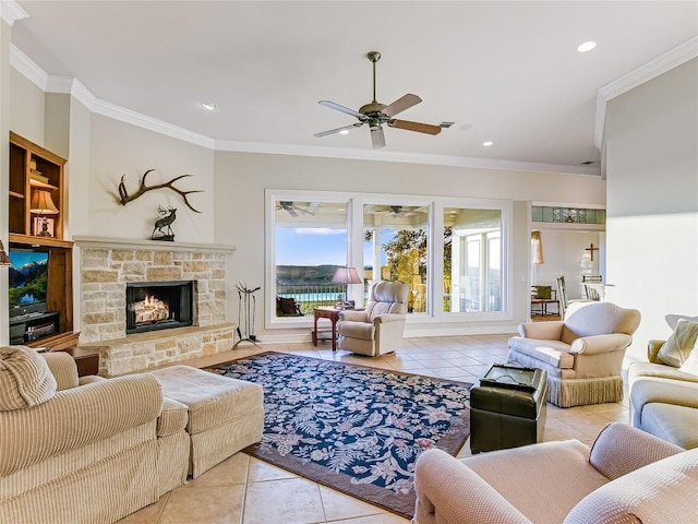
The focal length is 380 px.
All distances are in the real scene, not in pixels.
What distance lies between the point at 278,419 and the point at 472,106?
13.6 ft

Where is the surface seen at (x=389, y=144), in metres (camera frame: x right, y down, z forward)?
(0.66, -1.88, 6.09)

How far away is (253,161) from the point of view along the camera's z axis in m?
6.04

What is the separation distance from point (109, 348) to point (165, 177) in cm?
240

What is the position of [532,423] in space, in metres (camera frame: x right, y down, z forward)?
(1.10, 0.96, 2.28)

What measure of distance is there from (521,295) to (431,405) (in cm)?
462

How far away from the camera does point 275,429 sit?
9.65 ft

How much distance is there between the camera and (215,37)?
10.6 feet

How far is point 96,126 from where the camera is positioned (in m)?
4.55

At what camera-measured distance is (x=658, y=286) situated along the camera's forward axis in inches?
144

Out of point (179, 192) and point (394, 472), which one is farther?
point (179, 192)

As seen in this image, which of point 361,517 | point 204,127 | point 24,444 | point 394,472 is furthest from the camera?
point 204,127

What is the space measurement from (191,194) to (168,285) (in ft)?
4.49

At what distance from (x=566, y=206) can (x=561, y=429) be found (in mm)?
5687

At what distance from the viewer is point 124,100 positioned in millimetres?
4480

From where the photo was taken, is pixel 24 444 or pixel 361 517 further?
pixel 361 517

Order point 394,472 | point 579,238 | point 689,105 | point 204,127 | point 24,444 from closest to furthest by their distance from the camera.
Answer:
point 24,444, point 394,472, point 689,105, point 204,127, point 579,238

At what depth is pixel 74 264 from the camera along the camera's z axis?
4.12 m

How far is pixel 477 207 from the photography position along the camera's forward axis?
7.07 meters

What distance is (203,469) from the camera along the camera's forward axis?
7.59 feet

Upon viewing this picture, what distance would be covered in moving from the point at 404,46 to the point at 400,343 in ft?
12.3

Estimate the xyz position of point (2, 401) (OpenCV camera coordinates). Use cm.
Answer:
(-132, 53, 145)

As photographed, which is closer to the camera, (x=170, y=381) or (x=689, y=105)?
(x=170, y=381)
